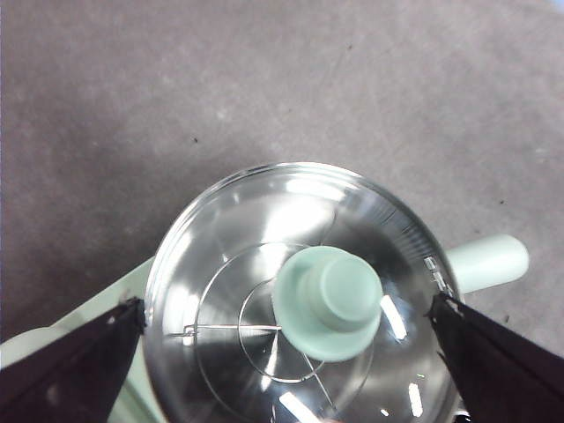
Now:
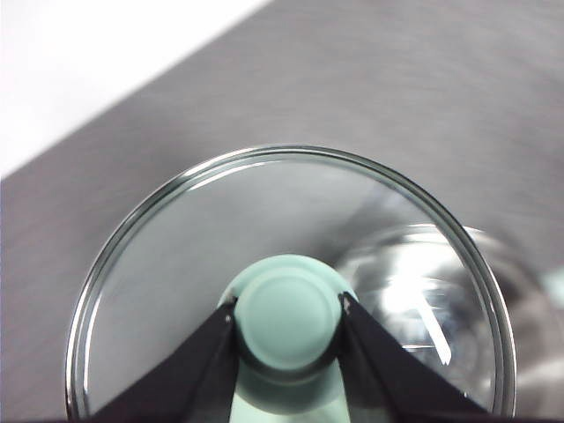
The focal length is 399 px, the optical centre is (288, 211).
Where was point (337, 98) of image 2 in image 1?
[236, 29]
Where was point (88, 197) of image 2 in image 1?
out of view
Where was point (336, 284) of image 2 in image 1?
moved
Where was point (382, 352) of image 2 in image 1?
on the gripper
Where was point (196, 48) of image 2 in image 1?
out of view
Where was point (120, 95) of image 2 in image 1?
out of view
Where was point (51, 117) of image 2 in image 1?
out of view
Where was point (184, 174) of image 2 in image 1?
moved
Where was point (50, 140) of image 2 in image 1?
out of view
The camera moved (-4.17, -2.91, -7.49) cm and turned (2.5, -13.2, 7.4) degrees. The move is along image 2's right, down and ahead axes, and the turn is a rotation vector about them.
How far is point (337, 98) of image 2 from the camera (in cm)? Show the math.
In image 1: (236, 29)
Lens distortion: small
Without the rotation = (236, 29) rotated by (-2.5, 13.2, -7.4) degrees = (307, 53)
Shift in y = 53 - 98 = -45 px
Pixels from centre = 53 - 211 = -158 px
Depth = (focal length * move down - pixels from centre * move ahead) / shift = (399 * (-2.91) - (-158) * (-7.49)) / (-45) = (-1161.09 - 1183.42) / (-45) = -2344.51 / (-45) = 52.1 cm
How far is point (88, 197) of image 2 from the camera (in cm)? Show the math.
In image 1: out of view, so can't triangulate
Depth by eye: about 47.9 cm
